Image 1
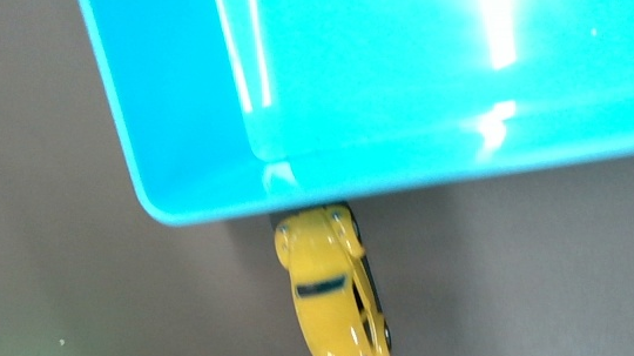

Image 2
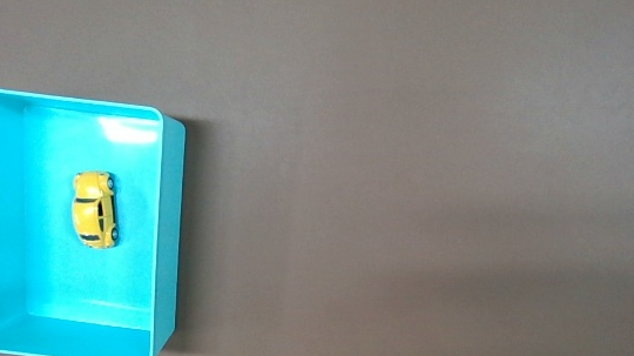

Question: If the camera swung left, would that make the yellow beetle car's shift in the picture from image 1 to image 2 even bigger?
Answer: no

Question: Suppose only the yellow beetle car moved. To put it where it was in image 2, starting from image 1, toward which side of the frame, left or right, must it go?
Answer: left

